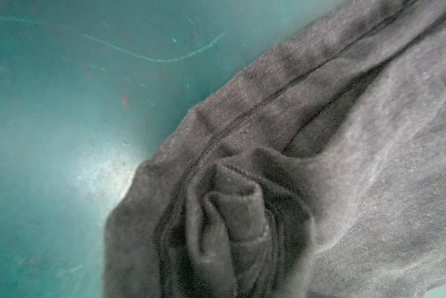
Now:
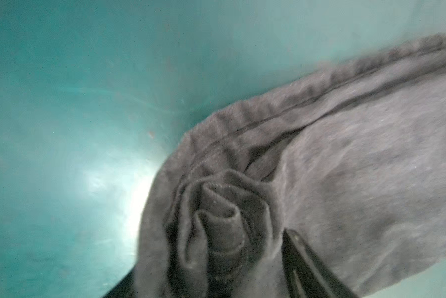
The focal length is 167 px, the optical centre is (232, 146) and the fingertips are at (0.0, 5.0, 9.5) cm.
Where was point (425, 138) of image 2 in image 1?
out of view
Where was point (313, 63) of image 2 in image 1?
out of view
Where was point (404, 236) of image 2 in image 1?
out of view
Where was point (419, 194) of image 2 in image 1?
out of view
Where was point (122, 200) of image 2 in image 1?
[90, 207]
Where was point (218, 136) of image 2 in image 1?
[247, 106]
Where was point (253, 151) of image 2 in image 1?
[305, 114]
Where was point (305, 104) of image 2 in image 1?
[378, 29]
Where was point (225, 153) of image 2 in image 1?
[260, 123]
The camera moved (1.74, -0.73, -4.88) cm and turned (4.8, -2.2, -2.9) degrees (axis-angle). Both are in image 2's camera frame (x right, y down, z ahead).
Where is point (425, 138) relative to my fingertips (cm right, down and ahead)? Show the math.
Same point in image 1: out of view, so can't triangulate
Depth by eye ≈ 14.5 cm
Right of the camera = (x - centre x) * depth / focal length = (425 - 232) * 14.5 / 167 = 16.8 cm
Down from the camera = (y - centre y) * depth / focal length = (138 - 146) * 14.5 / 167 = -0.7 cm
From the fingertips = (right, down, depth) - fingertips = (16.8, -0.7, 14.5) - (0.0, 5.0, 9.5) = (16.8, -5.7, 5.0) cm
Between the fingers? no
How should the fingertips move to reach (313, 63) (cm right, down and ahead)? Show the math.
Same point in image 1: out of view, so can't triangulate
Depth by eye ≈ 13.9 cm
Right of the camera ≈ 6.8 cm
Down from the camera ≈ -6.5 cm
From the fingertips = (right, down, depth) - fingertips = (6.8, -6.5, 13.9) - (0.0, 5.0, 9.5) = (6.8, -11.5, 4.4) cm
Between the fingers? no
